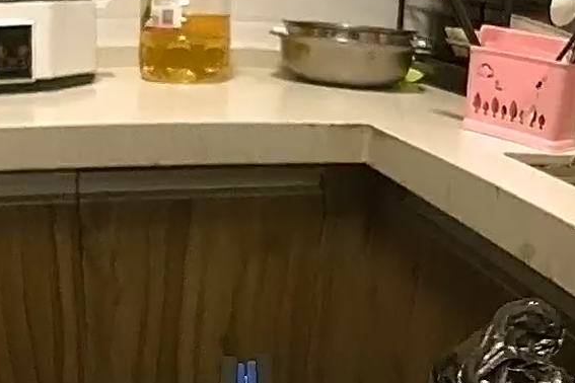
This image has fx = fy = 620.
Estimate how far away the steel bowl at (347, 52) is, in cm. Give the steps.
Actual size ≈ 23.7 cm
Edges: (280, 50), (411, 62)
Apparent size = sqrt((411 - 280)^2 + (62 - 50)^2) = 132 px
Depth = focal length * actual size / apparent size = 620 * 23.7 / 132 = 111.3 cm
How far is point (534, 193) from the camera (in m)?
0.462
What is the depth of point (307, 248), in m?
0.768
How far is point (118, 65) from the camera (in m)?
1.141
